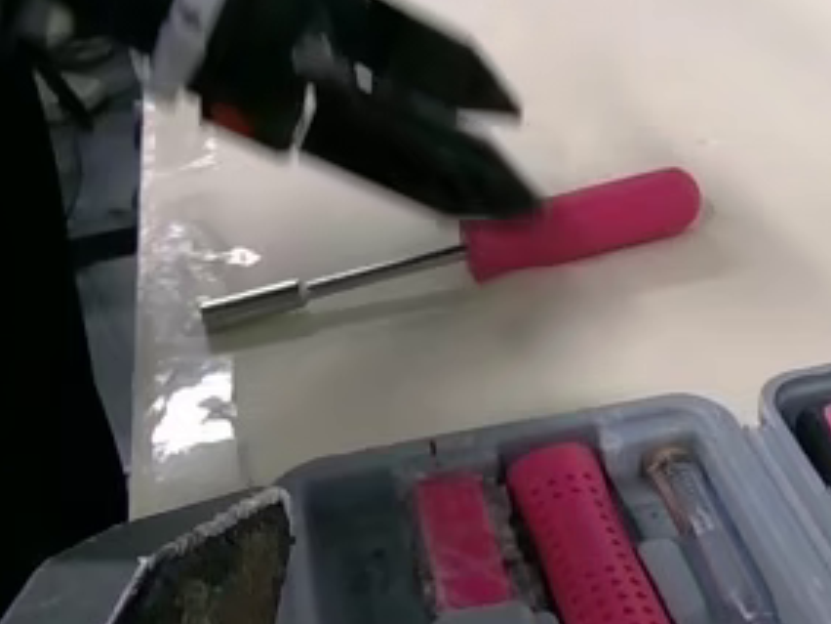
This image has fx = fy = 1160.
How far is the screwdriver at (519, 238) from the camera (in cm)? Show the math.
Real size ≈ 17.2 cm
Endpoints: (202, 318), (701, 193)
Size in the image = sqrt((701 - 202)^2 + (318 - 193)^2) = 514 px
Depth = focal length * real size / size in the image = 1160 * 17.2 / 514 = 38.8 cm
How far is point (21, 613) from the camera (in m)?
0.069
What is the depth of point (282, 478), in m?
0.276
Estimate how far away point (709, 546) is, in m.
0.267
